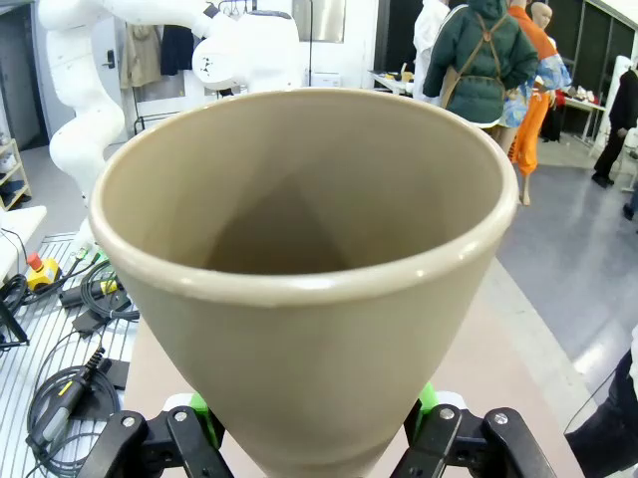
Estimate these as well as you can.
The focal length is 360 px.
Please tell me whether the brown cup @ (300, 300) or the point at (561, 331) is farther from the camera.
The point at (561, 331)

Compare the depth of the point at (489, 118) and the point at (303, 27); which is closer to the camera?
The point at (489, 118)

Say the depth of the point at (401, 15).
Around 341 centimetres

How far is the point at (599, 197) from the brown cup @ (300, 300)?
Around 404 centimetres

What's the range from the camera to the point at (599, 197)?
Around 288 centimetres

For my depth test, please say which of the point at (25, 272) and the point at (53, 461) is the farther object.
The point at (25, 272)

